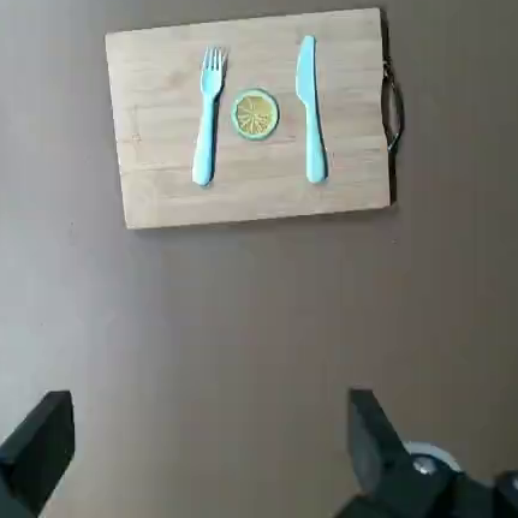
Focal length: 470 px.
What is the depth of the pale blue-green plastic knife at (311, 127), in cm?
57.1
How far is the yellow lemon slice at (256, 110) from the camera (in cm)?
57.6
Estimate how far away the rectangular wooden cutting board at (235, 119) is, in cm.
58.1
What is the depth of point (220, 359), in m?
0.619
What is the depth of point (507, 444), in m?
0.619
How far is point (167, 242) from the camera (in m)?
0.603
